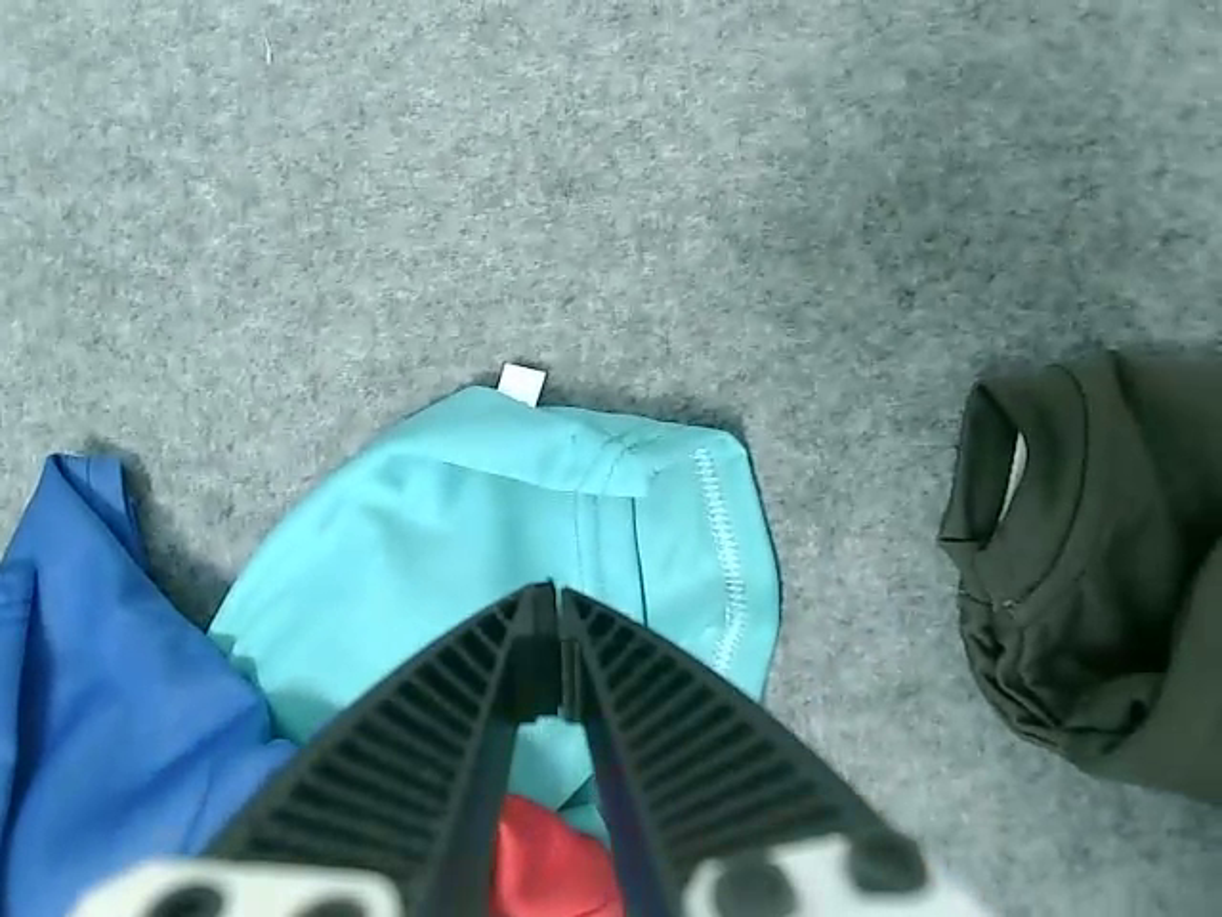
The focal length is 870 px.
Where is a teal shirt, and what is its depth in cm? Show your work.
Location: (554, 526)
Endpoints: (238, 579), (766, 528)
Size in the image = √((766 − 238)² + (579 − 528)²) = 530 px
Real size ≈ 15.4 cm
Depth = focal length × real size ÷ size in the image = 870 × 15.4 ÷ 530 = 25.3 cm
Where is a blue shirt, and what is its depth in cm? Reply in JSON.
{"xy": [98, 688], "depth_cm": 25.2}
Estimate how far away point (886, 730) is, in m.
0.247
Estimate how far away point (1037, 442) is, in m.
0.224
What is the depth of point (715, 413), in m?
0.240
